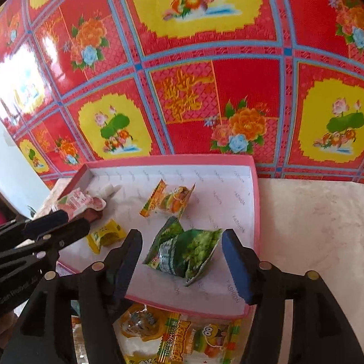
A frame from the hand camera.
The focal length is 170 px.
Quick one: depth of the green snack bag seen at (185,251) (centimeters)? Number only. 13.5
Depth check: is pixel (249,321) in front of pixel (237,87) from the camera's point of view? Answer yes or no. Yes
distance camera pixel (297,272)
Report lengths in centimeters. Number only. 11.7
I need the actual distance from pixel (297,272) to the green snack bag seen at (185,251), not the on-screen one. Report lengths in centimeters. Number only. 10.9
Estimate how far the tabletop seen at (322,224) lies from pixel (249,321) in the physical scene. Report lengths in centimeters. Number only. 12.7
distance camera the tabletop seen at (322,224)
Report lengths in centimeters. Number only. 13.7
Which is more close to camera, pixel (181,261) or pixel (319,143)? pixel (181,261)
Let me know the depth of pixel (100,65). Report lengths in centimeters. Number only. 14.9
